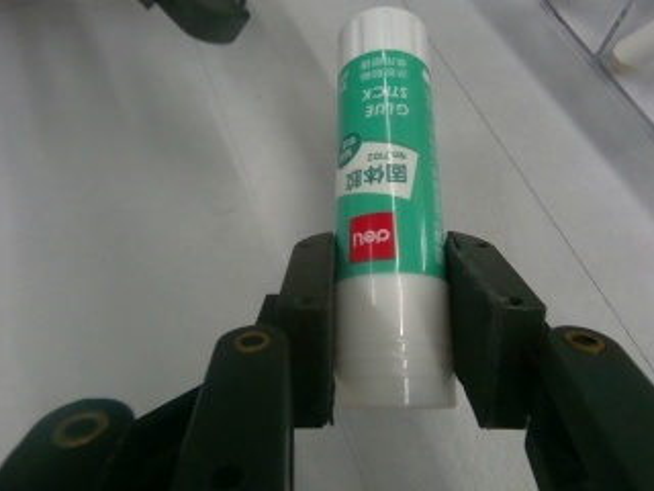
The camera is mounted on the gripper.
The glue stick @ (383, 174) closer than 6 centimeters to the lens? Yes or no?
No

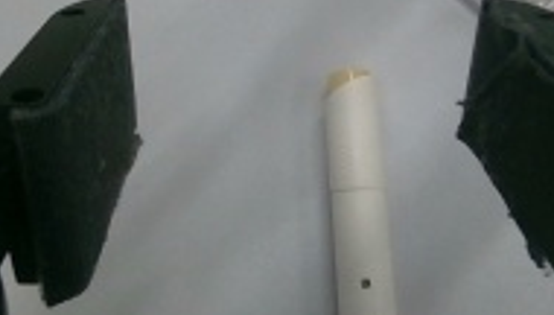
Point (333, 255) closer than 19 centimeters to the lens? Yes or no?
Yes

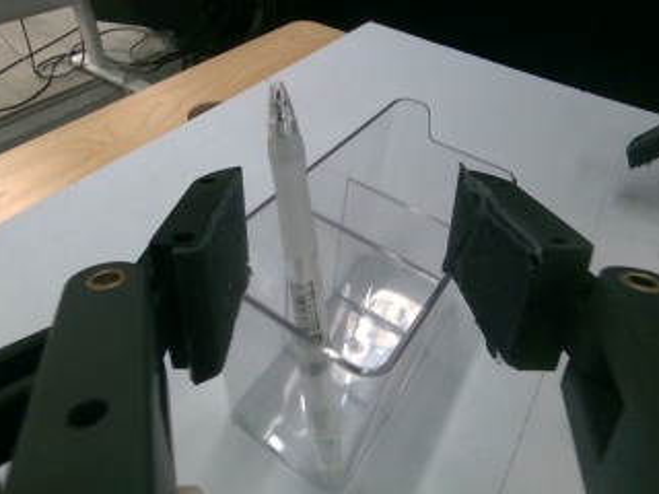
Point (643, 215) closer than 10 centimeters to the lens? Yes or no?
No

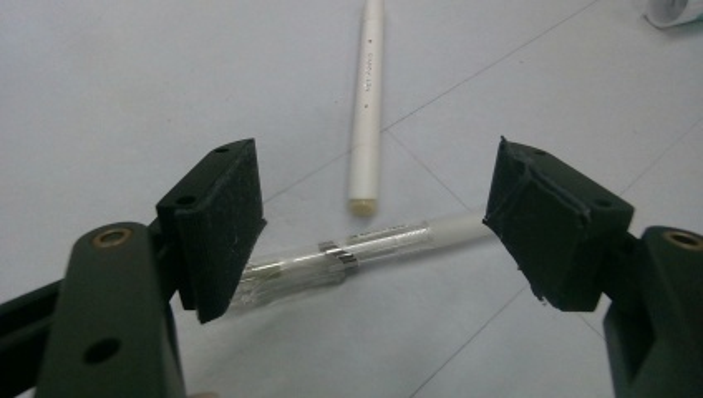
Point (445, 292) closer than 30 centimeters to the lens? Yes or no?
Yes

